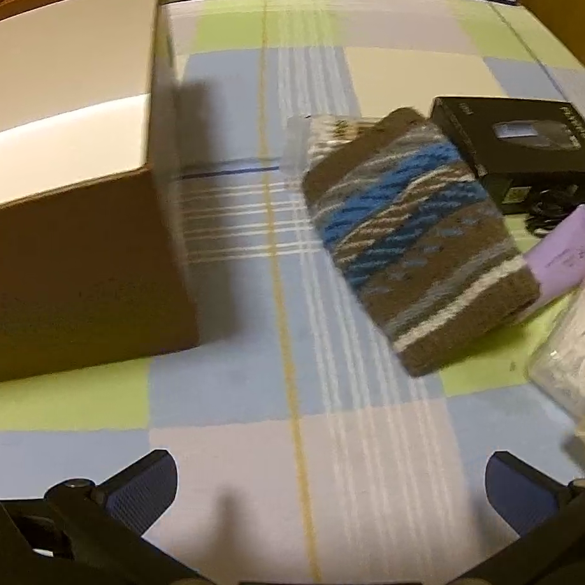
Looking through the camera, the knitted sock is about 23 cm away.
The knitted sock has a width of 8 cm.
In camera coordinates, the brown cardboard box at (5, 206) has a depth of 12 cm.
The depth at the black shaver box at (522, 149) is 27 cm.
